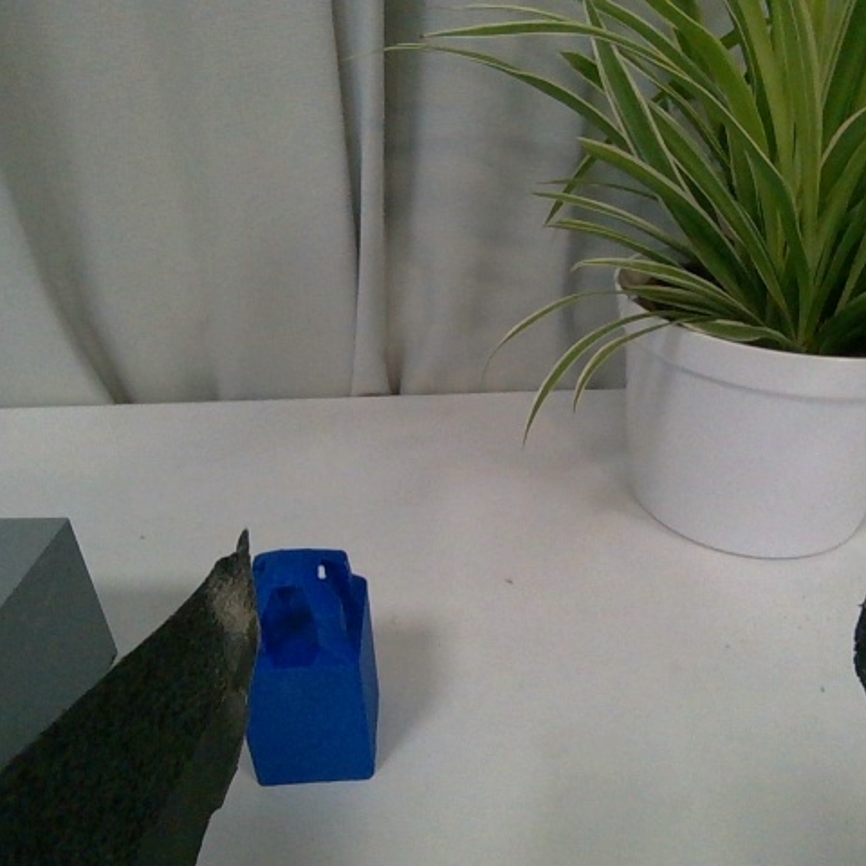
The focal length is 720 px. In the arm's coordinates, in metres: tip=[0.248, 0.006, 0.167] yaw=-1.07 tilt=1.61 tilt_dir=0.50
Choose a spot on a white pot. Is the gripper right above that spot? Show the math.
White pot: pixel (773, 435)
Going straight down, the gripper lands: below the picture
Gap right in the picture: about 0.131 m
Gap up in the picture: about 0.238 m
Picture right, in the arm's axes = (cos(yaw), sin(yaw)) = (cos(-1.07), sin(-1.07)) = (0.480, -0.877)
Picture up, in the arm's axes = (-sin(yaw), cos(yaw)) = (0.877, 0.480)
Move = gap right * picture right + gap up * picture up = 0.131 * (0.480, -0.877) + 0.238 * (0.877, 0.480) = (0.272, -0.001) m
New position = tip + move = (0.248, 0.006) + (0.272, -0.001) = (0.520, 0.005) m
Length of the move = sqrt(0.272^2 + (-0.001)^2) = 0.272 m
Lined up (within 0.02 m)? 0.272 >= 0.02, so no
